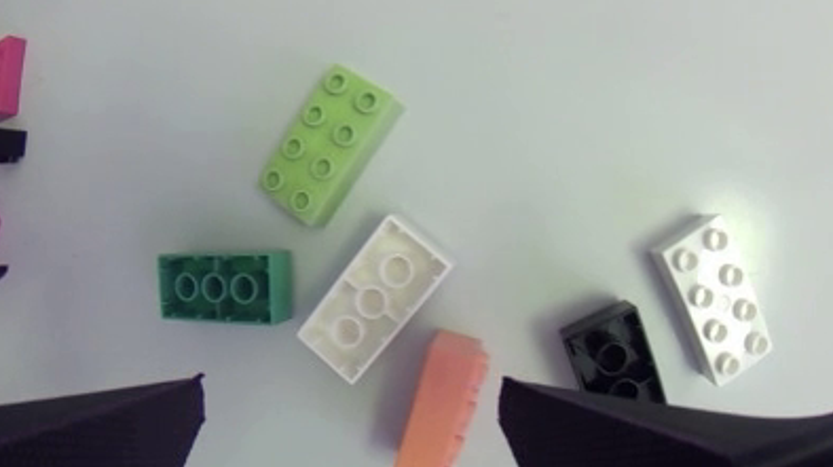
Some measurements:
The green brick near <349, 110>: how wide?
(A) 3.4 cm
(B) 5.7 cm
(A)
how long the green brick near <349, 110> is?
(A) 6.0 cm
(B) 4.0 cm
(A)
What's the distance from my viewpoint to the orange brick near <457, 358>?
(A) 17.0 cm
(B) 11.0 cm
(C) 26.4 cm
(A)
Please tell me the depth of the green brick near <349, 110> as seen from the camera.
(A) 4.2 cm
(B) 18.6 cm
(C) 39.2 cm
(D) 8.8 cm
(B)
